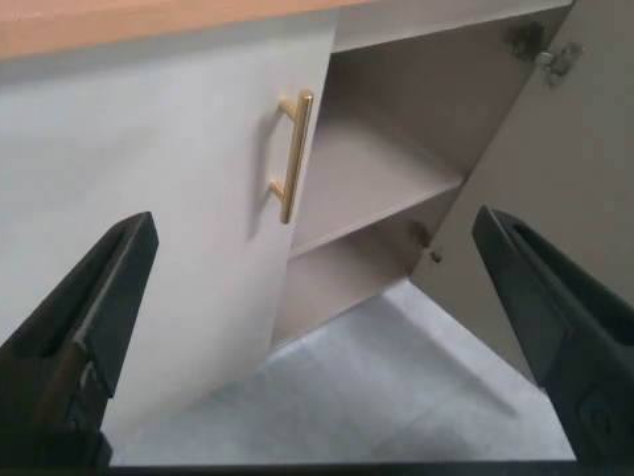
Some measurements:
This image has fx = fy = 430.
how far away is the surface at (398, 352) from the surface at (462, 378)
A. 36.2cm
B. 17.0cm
B. 17.0cm

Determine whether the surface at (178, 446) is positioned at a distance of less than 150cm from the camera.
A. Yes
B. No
A. Yes

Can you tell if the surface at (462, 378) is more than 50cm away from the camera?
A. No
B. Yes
B. Yes

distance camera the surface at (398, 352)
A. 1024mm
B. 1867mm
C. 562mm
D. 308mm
A. 1024mm

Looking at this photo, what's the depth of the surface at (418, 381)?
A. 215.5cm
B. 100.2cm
B. 100.2cm

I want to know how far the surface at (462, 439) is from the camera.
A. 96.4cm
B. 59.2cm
A. 96.4cm

